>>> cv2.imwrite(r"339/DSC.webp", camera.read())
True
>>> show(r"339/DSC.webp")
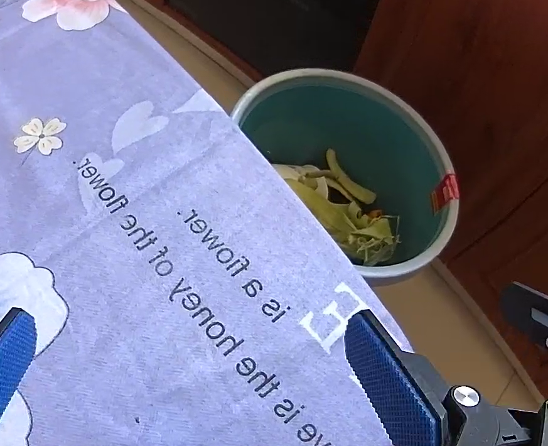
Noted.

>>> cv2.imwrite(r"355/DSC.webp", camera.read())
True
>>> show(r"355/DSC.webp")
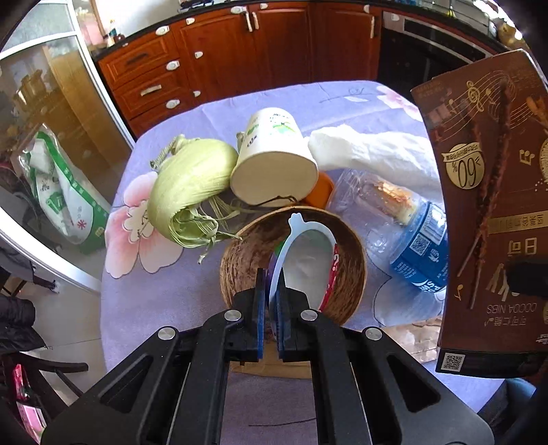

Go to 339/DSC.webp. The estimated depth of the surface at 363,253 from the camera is 0.363 m.
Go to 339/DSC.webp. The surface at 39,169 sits 0.215 m from the camera.
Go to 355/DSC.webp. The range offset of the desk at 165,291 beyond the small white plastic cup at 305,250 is 0.038 m.
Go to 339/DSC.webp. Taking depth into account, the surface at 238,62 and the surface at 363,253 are 0.677 m apart.
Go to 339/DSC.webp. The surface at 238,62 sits 0.874 m from the camera.
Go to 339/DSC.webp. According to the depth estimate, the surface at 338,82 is 0.397 m from the camera.
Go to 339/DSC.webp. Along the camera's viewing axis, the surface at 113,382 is 0.169 m out.
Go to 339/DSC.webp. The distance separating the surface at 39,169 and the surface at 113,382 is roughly 0.145 m.
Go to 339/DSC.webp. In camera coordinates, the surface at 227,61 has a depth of 0.897 m.
